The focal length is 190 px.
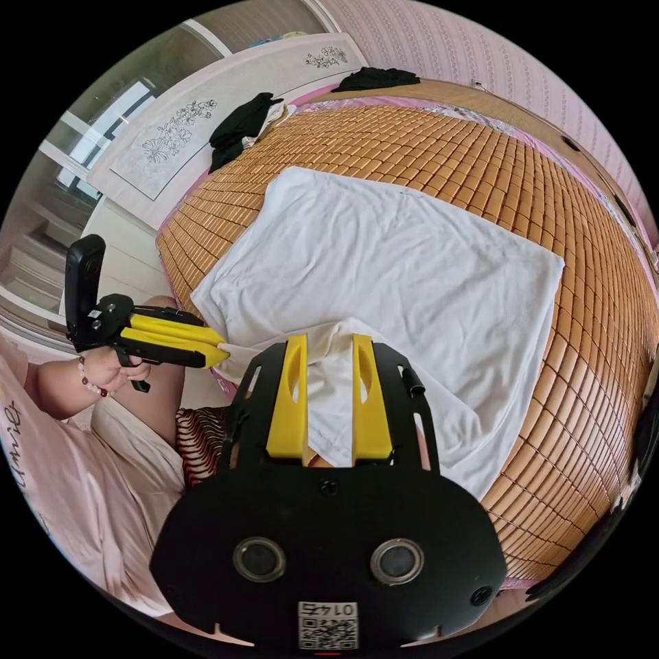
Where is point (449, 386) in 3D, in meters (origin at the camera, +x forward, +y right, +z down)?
(0.161, 0.118, 0.050)

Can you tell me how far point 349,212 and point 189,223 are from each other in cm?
57.4

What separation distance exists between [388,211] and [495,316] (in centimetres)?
19.6

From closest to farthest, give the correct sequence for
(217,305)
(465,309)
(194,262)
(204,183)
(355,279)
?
(465,309) < (355,279) < (217,305) < (194,262) < (204,183)

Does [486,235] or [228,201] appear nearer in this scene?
[486,235]

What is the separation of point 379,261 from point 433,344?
11.6 cm

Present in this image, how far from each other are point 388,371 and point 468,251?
210 millimetres

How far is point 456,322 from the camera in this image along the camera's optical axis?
17.2cm

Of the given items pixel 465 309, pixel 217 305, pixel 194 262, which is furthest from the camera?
pixel 194 262

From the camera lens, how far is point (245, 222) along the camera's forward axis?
0.342 metres

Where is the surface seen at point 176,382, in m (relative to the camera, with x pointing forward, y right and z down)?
(0.361, -0.352, 0.112)

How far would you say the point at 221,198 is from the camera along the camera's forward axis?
1.436 feet

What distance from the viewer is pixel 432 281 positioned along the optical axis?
193 millimetres

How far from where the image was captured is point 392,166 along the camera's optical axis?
0.266 metres

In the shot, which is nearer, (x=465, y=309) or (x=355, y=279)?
(x=465, y=309)

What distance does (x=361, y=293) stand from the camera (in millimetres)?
217

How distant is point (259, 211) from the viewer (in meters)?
0.337

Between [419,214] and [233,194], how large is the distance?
483 mm

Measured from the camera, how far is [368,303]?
0.693ft

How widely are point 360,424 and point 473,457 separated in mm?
174

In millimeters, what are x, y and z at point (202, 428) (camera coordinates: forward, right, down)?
(339, -271, 206)

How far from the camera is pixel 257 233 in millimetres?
290

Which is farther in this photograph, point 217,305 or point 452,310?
point 217,305
